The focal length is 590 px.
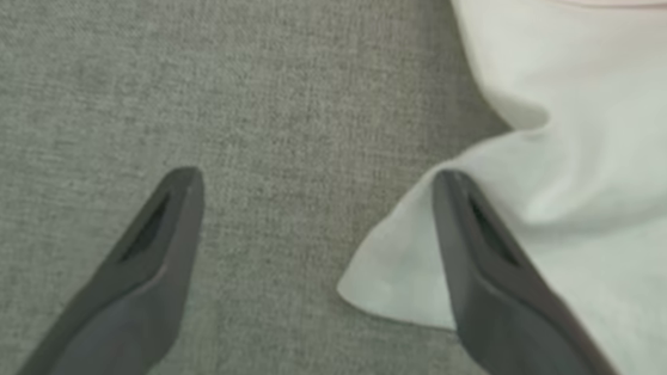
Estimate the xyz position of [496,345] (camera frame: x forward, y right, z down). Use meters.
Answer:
(0.080, 0.022, 0.021)

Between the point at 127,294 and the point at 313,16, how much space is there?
0.091 m

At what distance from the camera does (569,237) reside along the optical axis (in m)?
0.122

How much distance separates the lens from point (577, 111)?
0.372ft

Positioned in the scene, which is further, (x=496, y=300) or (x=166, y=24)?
(x=166, y=24)

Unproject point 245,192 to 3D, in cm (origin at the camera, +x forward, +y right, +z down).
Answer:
(12.8, -1.9, 0.1)

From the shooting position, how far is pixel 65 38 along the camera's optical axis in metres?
0.134

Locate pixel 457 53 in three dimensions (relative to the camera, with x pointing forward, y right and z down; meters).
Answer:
(0.145, 0.030, -0.033)

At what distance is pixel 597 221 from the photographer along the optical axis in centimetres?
11.7

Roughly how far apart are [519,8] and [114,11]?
0.096 metres

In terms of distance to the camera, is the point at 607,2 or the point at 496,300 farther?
the point at 607,2

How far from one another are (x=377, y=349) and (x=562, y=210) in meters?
0.046

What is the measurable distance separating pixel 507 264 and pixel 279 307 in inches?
2.16

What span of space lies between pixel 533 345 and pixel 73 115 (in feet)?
0.347

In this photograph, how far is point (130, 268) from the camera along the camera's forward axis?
0.265 ft

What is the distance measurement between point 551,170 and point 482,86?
0.087 ft

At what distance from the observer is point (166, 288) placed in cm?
8.2

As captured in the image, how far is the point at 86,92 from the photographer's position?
0.426 ft

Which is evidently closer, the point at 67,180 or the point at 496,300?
the point at 496,300

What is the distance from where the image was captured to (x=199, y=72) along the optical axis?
13.5 cm

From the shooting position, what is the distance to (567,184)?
0.109m
